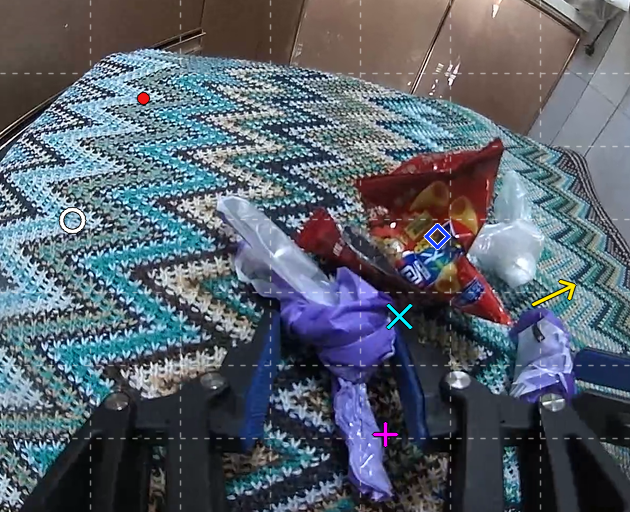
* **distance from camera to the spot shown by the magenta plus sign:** 4.4 in
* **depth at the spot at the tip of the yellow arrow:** 7.7 in
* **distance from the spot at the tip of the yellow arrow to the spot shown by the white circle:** 12.9 in
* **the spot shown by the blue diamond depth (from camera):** 4.9 in
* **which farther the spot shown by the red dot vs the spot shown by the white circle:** The spot shown by the red dot
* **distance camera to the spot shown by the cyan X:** 4.4 in
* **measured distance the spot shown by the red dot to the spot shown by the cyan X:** 9.2 in
